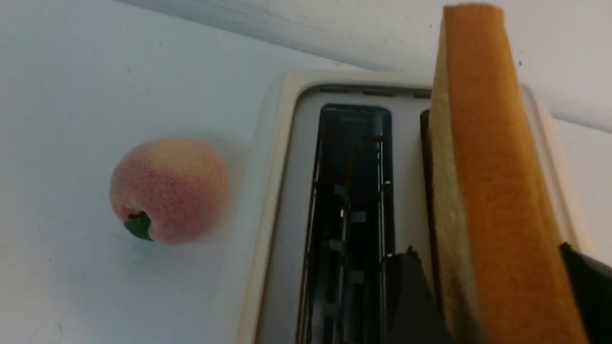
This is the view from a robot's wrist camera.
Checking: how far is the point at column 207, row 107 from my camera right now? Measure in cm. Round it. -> ~42cm
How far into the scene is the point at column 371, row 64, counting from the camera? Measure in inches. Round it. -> ~19in
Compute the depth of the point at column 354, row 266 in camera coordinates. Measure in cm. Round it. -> ~16cm
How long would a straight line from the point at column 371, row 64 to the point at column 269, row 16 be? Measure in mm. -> ~124mm
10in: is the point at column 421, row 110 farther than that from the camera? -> no
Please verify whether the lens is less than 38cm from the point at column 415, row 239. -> yes
